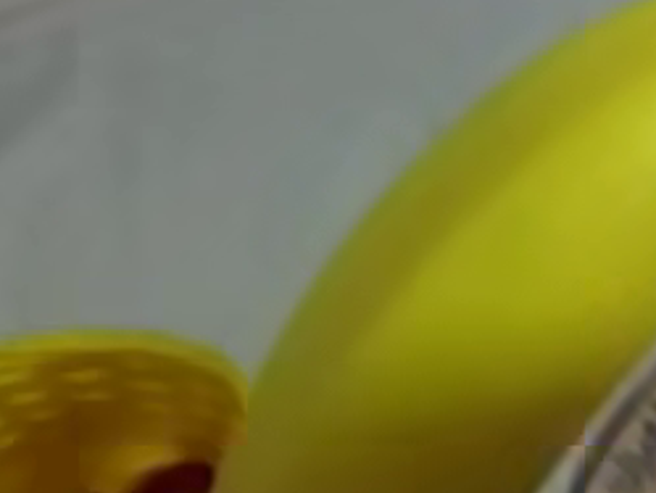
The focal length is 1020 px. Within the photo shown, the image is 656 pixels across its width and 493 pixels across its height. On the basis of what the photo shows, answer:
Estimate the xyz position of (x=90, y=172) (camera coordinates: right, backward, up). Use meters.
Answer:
(-0.120, -0.508, 0.038)

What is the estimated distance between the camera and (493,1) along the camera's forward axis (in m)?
0.523

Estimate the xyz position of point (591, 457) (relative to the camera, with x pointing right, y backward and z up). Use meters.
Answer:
(0.117, -0.435, -0.093)

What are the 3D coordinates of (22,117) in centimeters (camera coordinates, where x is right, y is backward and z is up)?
(-16.1, -52.1, 6.9)

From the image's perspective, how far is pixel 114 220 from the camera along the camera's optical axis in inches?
19.60

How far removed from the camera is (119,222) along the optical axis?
49.8cm

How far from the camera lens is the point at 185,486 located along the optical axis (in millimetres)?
413

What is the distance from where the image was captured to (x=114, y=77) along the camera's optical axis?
1.721 feet

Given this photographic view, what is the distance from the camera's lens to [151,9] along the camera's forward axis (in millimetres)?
537

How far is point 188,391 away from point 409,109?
19.9 centimetres

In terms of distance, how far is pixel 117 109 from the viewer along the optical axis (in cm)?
51.8

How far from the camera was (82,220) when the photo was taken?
0.499 m

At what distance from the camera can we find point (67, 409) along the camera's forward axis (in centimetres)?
39.4
